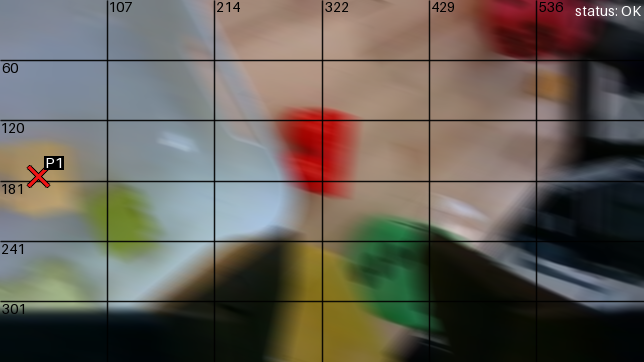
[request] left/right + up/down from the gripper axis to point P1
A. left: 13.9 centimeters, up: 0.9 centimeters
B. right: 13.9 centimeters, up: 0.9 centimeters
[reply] A. left: 13.9 centimeters, up: 0.9 centimeters
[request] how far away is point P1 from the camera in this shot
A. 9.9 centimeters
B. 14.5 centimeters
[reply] B. 14.5 centimeters
